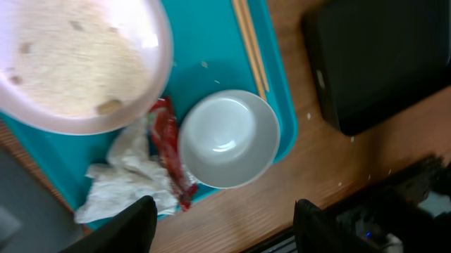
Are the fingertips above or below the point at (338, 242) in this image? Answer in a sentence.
In the image, the fingertips are above the point at (338, 242).
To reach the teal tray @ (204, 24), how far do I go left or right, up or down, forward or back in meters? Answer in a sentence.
Relative to the gripper's fingertips, the teal tray is positioned 0.025 m left, 0.062 m up and 0.219 m forward.
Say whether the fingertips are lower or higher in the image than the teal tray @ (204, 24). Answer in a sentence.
The fingertips are lower in the image.
